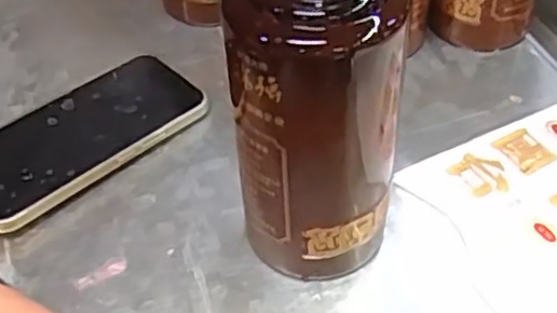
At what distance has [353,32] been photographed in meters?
0.263

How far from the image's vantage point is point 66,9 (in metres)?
0.559

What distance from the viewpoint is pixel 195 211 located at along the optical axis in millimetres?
412

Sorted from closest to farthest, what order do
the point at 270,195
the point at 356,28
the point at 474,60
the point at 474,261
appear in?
the point at 356,28, the point at 270,195, the point at 474,261, the point at 474,60

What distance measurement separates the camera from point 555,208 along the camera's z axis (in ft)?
1.310

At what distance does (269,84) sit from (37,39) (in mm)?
326

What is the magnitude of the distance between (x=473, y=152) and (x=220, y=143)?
163mm

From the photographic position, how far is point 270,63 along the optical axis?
0.269m

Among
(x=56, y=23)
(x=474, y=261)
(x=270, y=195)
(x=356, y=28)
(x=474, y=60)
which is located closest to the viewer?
(x=356, y=28)

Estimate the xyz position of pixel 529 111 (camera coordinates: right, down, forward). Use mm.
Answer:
(170, -30, 456)

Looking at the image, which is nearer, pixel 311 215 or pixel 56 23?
pixel 311 215

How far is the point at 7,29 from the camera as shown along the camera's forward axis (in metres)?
0.537

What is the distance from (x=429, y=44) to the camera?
1.647 ft

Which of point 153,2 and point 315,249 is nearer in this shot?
point 315,249

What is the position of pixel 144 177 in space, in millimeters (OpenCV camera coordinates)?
(-85, 13, 437)

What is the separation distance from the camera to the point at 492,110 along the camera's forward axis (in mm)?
459

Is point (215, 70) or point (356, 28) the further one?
point (215, 70)

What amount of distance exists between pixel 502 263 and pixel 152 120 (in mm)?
232

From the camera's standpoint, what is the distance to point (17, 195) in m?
0.406

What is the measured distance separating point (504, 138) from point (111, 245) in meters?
0.254

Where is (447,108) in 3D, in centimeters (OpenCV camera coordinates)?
(11.5, -3.3, 46.2)

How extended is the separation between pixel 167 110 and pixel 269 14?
0.192 metres

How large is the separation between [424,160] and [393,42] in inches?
6.73
